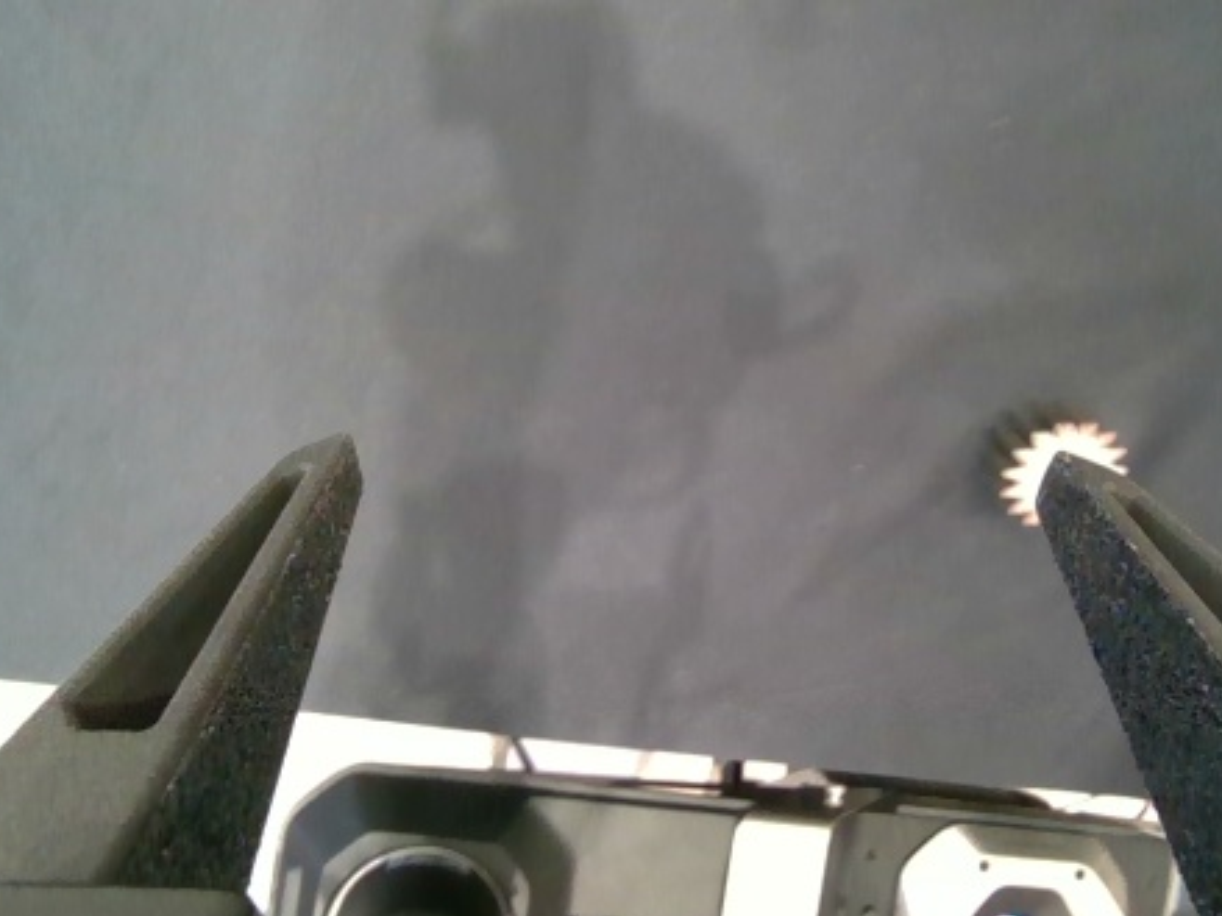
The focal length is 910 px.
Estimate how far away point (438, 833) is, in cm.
44.7
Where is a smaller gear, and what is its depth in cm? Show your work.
Position in the image: (1036, 432)
Edges: (1002, 481), (1098, 424)
Size in the image = sqrt((1098 - 1002)^2 + (481 - 424)^2) = 112 px
Physical size ≈ 4.0 cm
Distance from the camera = focal length * physical size / size in the image = 910 * 4.0 / 112 = 32.5 cm
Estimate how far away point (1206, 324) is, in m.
0.325
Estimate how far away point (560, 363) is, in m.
0.319
